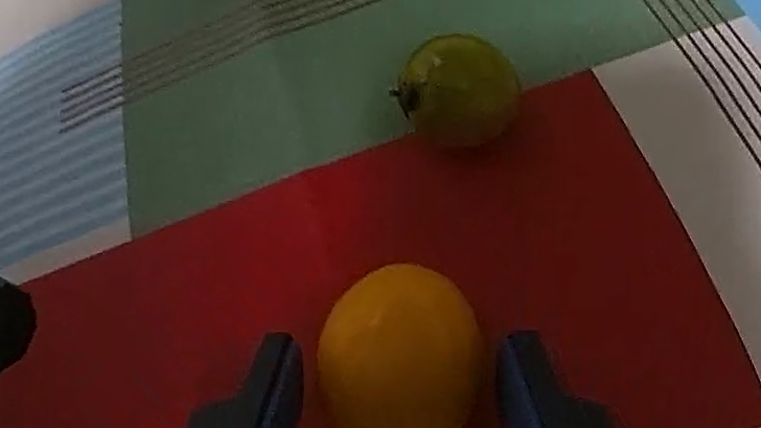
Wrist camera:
Starting a slow upward pan at the bottom of the picture, which would a viewer see before the other: the small green fruit at pixel (x=460, y=90) or the yellow-orange fruit at pixel (x=400, y=362)?
=> the yellow-orange fruit
If the picture loses rows of pixels from its bottom, does the small green fruit at pixel (x=460, y=90) outlast the yellow-orange fruit at pixel (x=400, y=362)?
=> yes
